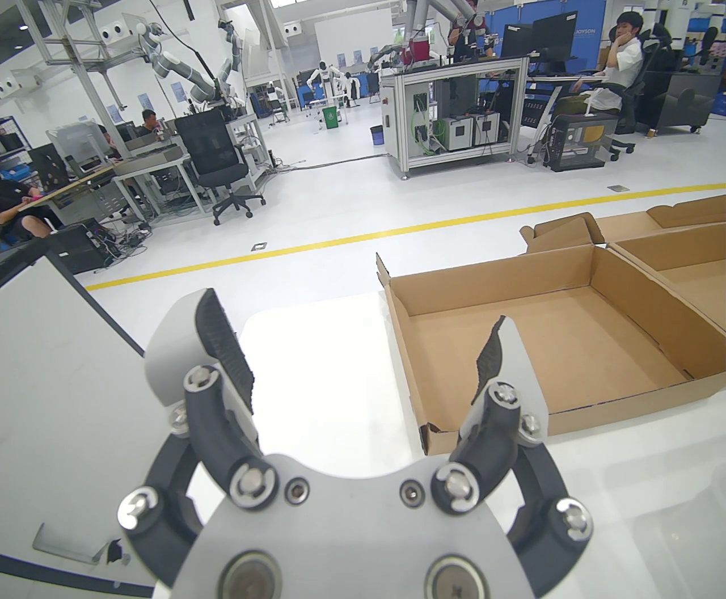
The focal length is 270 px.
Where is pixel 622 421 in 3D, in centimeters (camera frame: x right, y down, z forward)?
(26.9, 11.8, 25.1)

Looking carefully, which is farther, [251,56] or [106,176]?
[251,56]

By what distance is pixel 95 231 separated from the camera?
2.605 metres

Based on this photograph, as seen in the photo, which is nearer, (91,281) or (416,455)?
(416,455)

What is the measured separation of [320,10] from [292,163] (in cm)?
350.2

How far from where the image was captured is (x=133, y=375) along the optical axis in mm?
498

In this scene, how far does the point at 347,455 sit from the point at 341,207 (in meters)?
2.538

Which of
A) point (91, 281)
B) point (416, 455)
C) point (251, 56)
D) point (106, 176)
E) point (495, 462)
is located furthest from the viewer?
point (251, 56)

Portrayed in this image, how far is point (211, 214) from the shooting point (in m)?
3.172

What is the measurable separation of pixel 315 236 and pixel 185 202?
2.521 m

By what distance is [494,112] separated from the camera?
271.1 centimetres

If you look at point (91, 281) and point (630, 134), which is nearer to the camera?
point (91, 281)

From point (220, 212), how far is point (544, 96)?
3636mm

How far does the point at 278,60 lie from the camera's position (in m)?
5.342

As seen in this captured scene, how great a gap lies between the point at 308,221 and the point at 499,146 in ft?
7.155

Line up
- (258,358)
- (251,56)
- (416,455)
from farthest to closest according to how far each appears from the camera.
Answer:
(251,56) > (258,358) > (416,455)

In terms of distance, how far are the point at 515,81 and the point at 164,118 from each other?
4378 mm

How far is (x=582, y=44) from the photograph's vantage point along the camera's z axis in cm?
222.4

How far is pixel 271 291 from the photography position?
1801 millimetres

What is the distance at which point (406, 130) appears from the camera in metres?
2.663

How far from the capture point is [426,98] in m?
2.583

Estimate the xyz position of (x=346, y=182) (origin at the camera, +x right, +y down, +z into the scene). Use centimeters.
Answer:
(-8.3, -138.9, 310.1)

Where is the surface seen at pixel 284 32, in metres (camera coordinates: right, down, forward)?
(-1.384, -5.418, 5.079)
